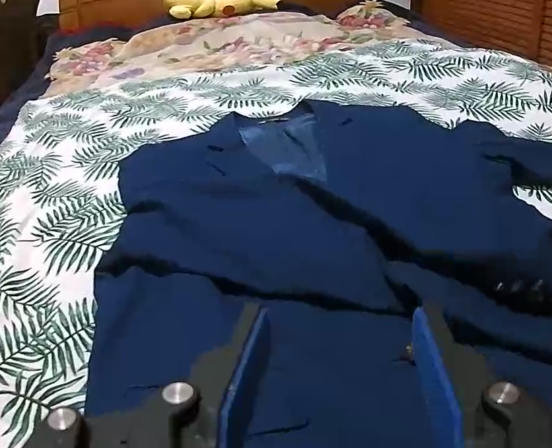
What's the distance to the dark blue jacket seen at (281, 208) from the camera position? about 404 mm
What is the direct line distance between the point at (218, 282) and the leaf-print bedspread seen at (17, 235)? about 297 mm
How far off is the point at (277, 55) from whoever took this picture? about 1131 mm
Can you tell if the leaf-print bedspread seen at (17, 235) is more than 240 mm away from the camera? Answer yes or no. yes
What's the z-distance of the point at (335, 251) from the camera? about 353 mm
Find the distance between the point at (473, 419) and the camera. about 68 mm
